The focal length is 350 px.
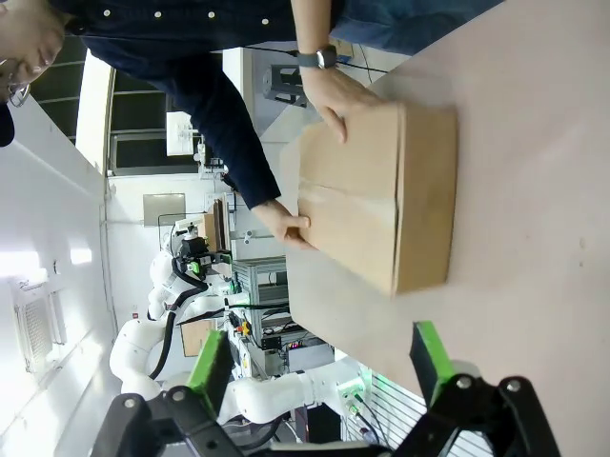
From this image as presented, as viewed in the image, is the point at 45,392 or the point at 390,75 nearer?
the point at 390,75

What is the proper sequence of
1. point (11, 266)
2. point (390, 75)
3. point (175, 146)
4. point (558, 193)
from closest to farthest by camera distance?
point (558, 193) → point (390, 75) → point (11, 266) → point (175, 146)

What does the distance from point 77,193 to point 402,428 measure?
14.230 feet

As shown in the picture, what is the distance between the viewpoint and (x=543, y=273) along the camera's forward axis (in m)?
0.333

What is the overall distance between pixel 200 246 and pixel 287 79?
2.140 meters

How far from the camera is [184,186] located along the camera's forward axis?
5302mm

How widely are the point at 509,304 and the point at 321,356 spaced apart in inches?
91.42

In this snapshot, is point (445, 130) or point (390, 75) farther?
point (390, 75)

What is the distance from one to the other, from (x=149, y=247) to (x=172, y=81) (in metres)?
5.034

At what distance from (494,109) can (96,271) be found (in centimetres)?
506.0

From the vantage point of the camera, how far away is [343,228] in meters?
0.574

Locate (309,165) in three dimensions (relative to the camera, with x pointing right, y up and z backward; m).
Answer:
(0.007, 0.144, -0.689)

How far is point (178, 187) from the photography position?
5.264 m

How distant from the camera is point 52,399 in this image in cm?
231.8

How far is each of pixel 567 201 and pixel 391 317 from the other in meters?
0.403

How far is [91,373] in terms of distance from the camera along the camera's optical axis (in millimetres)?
3461

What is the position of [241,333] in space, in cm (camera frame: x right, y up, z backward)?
(-46.5, -70.6, -240.9)

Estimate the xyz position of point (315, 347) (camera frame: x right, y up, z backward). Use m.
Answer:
(0.070, -0.838, -2.522)

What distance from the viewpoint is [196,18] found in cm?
49.6

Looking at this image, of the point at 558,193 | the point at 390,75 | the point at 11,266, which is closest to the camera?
the point at 558,193

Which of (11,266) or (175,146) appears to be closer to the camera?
(11,266)

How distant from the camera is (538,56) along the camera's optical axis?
0.971ft

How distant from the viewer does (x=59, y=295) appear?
292.3 cm
